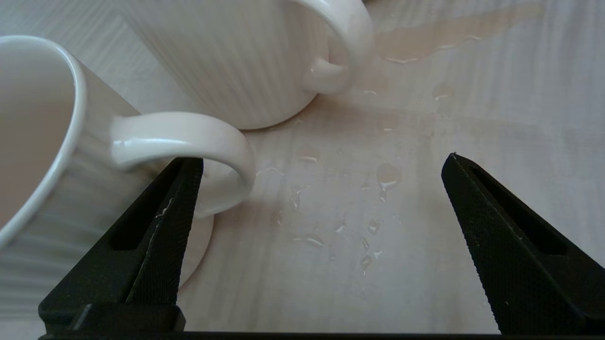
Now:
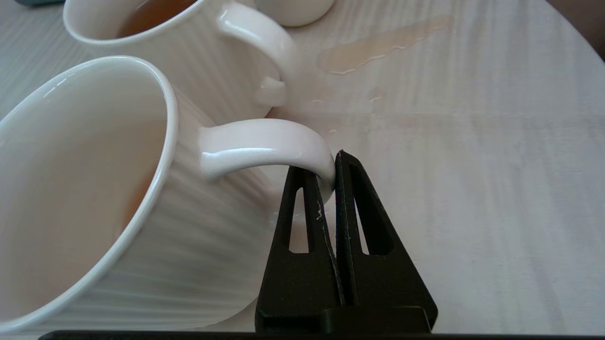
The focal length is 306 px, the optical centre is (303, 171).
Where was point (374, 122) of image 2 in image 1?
[439, 124]
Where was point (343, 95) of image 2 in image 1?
[402, 88]
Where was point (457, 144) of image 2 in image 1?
[543, 162]
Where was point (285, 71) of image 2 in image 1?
[351, 52]
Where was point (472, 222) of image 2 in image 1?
hidden
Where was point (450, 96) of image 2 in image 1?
[536, 102]
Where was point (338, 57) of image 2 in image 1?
[399, 42]
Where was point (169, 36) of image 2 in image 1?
out of view
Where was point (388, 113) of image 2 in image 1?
[457, 115]
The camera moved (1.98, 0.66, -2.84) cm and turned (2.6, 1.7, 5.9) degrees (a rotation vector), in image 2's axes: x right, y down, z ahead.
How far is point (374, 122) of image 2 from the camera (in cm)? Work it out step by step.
In image 1: (439, 124)
Lens distortion: small
With the camera's turn undone = (439, 124) rotated by (-2.6, -1.7, -5.9) degrees = (423, 126)
Disparity in x = 423 − 374 = 49 px
Pixels from centre = 423 − 303 = 120 px
Depth = (focal length × move right − pixels from centre × move ahead) / disparity = (306 × 1.98 − 120 × (-2.84)) / 49 = (605.88 − (-340.8)) / 49 = 946.68 / 49 = 19.3 cm
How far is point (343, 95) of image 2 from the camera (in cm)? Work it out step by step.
In image 1: (402, 88)
Lens distortion: small
With the camera's turn undone = (402, 88) rotated by (-2.6, -1.7, -5.9) degrees = (383, 94)
Disparity in x = 383 − 343 = 40 px
Pixels from centre = 383 − 303 = 80 px
Depth = (focal length × move right − pixels from centre × move ahead) / disparity = (306 × 1.98 − 80 × (-2.84)) / 40 = (605.88 − (-227.2)) / 40 = 833.08 / 40 = 20.8 cm
